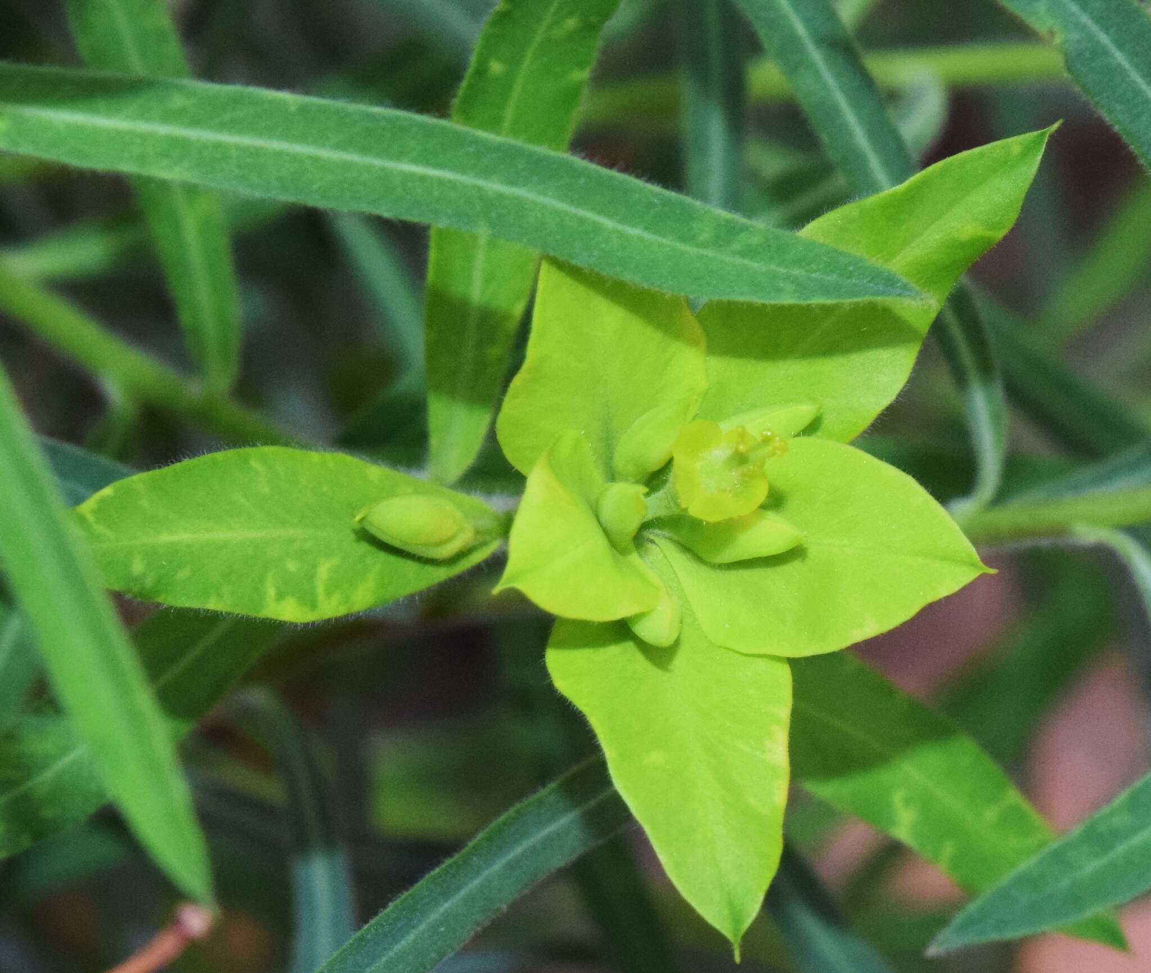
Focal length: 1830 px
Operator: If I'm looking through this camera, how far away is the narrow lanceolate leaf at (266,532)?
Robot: around 0.110 m
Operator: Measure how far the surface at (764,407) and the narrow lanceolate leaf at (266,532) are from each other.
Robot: around 0.032 m
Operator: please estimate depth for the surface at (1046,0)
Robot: around 0.120 m
